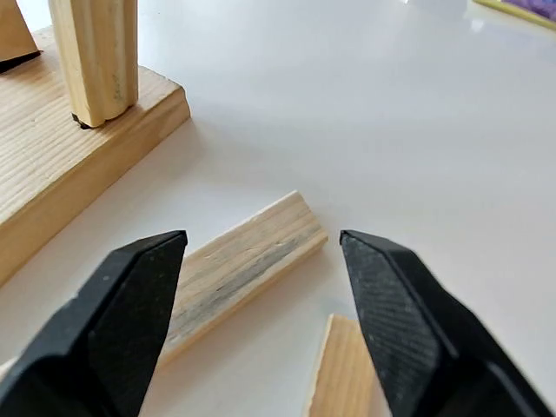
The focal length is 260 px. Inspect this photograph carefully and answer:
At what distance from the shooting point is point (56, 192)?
141 mm

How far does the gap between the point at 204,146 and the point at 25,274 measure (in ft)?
0.423

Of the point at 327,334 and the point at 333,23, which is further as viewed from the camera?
the point at 333,23

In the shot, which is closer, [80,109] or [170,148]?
[80,109]

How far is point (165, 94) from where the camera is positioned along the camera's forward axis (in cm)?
18.4

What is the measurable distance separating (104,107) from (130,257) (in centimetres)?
13.0

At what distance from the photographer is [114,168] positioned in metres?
0.167

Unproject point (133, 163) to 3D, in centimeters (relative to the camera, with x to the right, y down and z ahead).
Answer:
(-9.2, -4.0, 17.8)

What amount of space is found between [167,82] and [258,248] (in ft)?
0.460

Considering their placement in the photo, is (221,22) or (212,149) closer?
(212,149)

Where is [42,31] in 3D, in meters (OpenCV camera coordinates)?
(-0.185, -0.156, 0.208)

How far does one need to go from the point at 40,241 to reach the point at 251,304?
0.392ft

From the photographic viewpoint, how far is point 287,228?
0.154 meters

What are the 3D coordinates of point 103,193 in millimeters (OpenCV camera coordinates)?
(-104, -19, 166)

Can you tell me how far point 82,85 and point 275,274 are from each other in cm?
14.2

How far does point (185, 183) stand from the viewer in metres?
0.177

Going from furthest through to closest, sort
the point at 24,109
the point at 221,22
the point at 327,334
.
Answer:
the point at 221,22
the point at 24,109
the point at 327,334

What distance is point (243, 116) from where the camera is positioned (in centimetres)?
21.5

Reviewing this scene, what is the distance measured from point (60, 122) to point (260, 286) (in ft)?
0.514

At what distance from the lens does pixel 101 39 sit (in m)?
0.129

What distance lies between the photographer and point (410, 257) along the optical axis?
70 mm

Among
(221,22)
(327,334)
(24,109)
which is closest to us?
(327,334)

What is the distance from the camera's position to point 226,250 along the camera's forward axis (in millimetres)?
142
